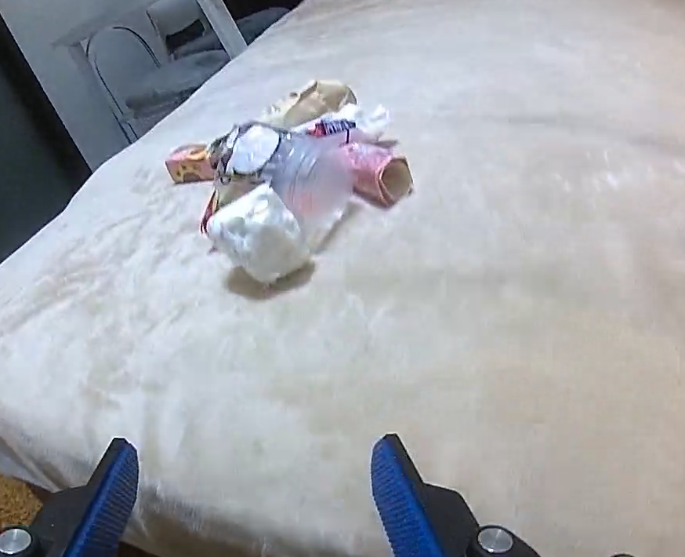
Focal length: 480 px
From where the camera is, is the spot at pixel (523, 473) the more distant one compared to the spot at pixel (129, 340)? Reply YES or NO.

NO

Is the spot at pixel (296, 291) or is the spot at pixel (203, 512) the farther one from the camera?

the spot at pixel (296, 291)

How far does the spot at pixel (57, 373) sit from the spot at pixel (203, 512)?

158 mm

